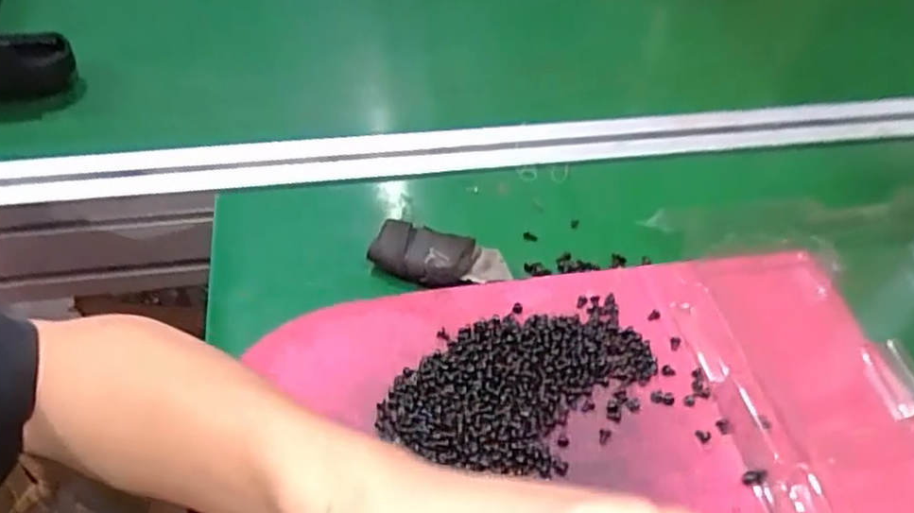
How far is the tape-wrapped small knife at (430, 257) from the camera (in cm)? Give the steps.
Opposite edges: (371, 243), (511, 279)
Actual size across the line of sight ~ 7.6 cm
Apparent size = sqrt((511 - 371)**2 + (279 - 243)**2) = 145 px
Focal length ~ 700 px
Distance = focal length * actual size / apparent size = 700 * 7.6 / 145 = 36.7 cm
